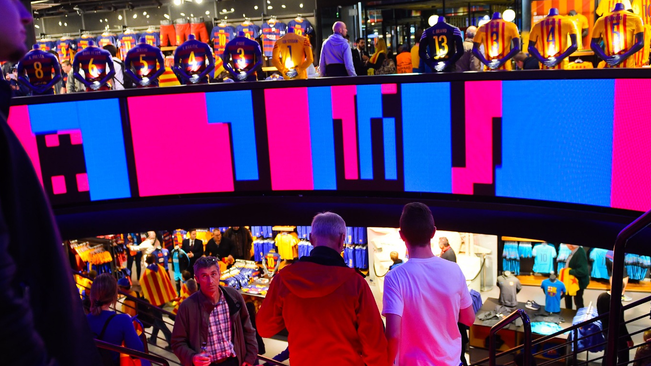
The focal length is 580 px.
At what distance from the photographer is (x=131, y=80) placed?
6.06m

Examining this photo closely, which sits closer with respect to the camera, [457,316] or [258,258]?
[457,316]

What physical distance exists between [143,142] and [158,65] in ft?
3.06

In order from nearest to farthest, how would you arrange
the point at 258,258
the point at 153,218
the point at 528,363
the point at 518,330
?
the point at 528,363, the point at 153,218, the point at 518,330, the point at 258,258

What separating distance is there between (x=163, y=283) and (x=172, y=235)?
209 centimetres

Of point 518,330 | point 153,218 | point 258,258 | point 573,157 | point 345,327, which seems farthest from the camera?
point 258,258

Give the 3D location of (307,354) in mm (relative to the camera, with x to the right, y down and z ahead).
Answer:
(-87, 855, 2934)

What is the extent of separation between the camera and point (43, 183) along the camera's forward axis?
5791mm

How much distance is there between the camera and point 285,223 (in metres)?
5.61

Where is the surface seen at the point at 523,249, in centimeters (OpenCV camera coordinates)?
(336, 113, 997)

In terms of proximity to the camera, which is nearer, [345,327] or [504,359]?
[345,327]

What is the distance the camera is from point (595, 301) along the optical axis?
9.62 m

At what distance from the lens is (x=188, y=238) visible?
431 inches

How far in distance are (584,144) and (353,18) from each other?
37.7 feet

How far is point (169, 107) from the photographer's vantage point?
5.67 meters

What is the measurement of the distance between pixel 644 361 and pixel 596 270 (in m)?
4.51

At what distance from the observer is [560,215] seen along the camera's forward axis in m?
4.64

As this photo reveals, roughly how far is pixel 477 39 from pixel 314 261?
9.88 feet

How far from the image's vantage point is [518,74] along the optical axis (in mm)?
4560

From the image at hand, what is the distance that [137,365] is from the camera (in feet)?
15.0

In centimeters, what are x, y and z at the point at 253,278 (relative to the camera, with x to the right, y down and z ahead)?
(-125, 165, 1010)

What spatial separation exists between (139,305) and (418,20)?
9592mm

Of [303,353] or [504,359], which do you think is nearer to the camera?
[303,353]
